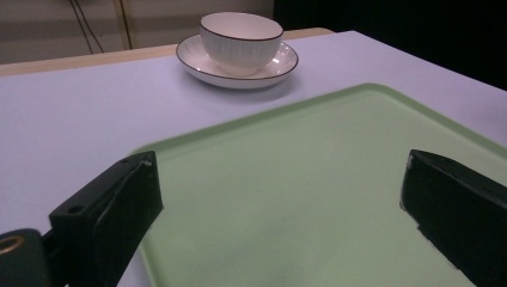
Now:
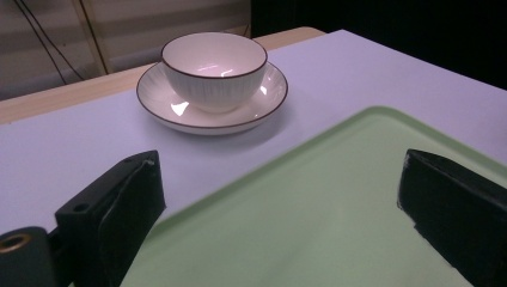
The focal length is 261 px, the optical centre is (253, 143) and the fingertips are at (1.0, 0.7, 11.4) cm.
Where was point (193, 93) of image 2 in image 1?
[222, 51]
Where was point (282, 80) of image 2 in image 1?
[294, 55]
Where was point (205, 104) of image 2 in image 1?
[230, 64]
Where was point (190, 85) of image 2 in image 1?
[221, 45]
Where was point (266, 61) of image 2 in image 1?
[281, 35]
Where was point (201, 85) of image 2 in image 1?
[229, 45]
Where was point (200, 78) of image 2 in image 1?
[229, 38]
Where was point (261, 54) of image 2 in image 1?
[278, 29]
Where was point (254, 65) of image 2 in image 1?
[271, 35]
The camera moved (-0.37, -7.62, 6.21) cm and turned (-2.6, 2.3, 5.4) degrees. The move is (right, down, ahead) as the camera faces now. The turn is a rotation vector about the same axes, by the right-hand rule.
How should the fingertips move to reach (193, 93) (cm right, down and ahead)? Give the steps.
In image 1: (222, 51)
Lens distortion: small
Corrected for the turn = (222, 51) rotated by (2.6, -2.3, -5.4) degrees = (201, 41)
Disparity in y = 41 − 93 = -52 px
Pixels from centre = 41 − 143 = -102 px
Depth = (focal length × move down − pixels from centre × move ahead) ÷ disparity = (261 × (-7.62) − (-102) × 6.21) ÷ (-52) = (-1988.82 − (-633.42)) ÷ (-52) = -1355.4 ÷ (-52) = 26.1 cm
Right of the camera = (x − centre x) × depth ÷ focal length = (193 − 253) × 26.1 ÷ 261 = -6.0 cm
Down from the camera = (y − centre y) × depth ÷ focal length = (93 − 143) × 26.1 ÷ 261 = -5.0 cm
From the fingertips = (right, down, depth) − fingertips = (-6.0, -5.0, 26.1) − (1.0, 0.7, 11.4) = (-7.0, -5.7, 14.7) cm
Between the fingers? no
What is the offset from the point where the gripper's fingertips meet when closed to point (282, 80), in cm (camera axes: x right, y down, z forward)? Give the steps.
In image 1: (294, 55)
Lens distortion: small
Corrected for the turn = (294, 55) rotated by (2.6, -2.3, -5.4) degrees = (275, 39)
Disparity in y = 39 − 80 = -41 px
Pixels from centre = 39 − 143 = -104 px
Depth = (focal length × move down − pixels from centre × move ahead) ÷ disparity = (261 × (-7.62) − (-104) × 6.21) ÷ (-41) = (-1988.82 − (-645.84)) ÷ (-41) = -1342.98 ÷ (-41) = 32.8 cm
Right of the camera = (x − centre x) × depth ÷ focal length = (282 − 253) × 32.8 ÷ 261 = 3.6 cm
Down from the camera = (y − centre y) × depth ÷ focal length = (80 − 143) × 32.8 ÷ 261 = -7.9 cm
From the fingertips = (right, down, depth) − fingertips = (3.6, -7.9, 32.8) − (1.0, 0.7, 11.4) = (2.6, -8.6, 21.4) cm
Between the fingers? no
